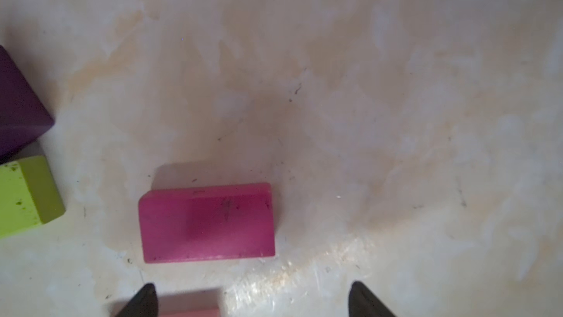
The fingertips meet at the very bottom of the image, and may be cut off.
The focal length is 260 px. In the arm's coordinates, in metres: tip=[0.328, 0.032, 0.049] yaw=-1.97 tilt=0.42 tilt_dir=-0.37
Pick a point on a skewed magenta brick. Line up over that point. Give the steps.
Skewed magenta brick: at (213, 222)
Going straight down, the gripper lands at: (252, 255)
Error right in the image ≈ -0.018 m
Error up in the image ≈ 0.020 m
Image right, in the arm's axes = (cos(yaw), sin(yaw)) = (cos(-1.97), sin(-1.97)) = (-0.389, -0.921)
Image up, in the arm's axes = (-sin(yaw), cos(yaw)) = (0.921, -0.389)
Move = error right × image right + error up × image up = -0.018 × (-0.389, -0.921) + 0.020 × (0.921, -0.389) = (0.025, 0.009) m
New position = tip + move = (0.328, 0.032) + (0.025, 0.009) = (0.353, 0.041) m
Length of the move = √(0.025² + 0.009²) = 0.027 m
Lined up before the move (within 0.02 m)? 0.027 ≥ 0.02, so no
